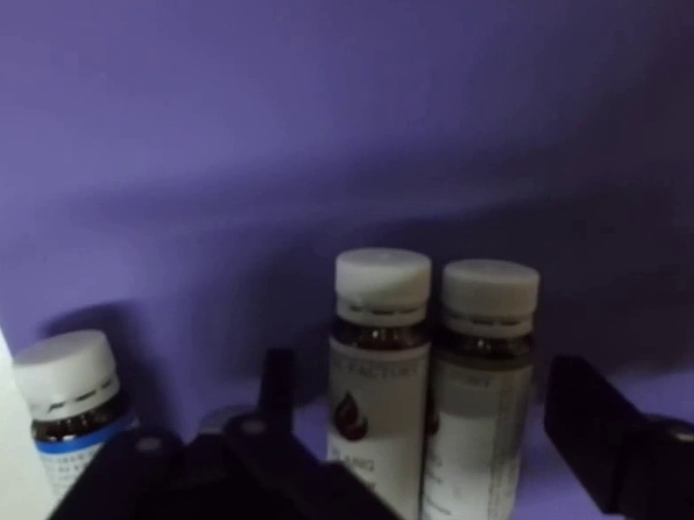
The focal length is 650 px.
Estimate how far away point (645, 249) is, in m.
0.171
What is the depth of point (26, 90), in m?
0.146
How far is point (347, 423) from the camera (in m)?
0.154
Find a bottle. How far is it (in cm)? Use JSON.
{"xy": [380, 331], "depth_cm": 14.7}
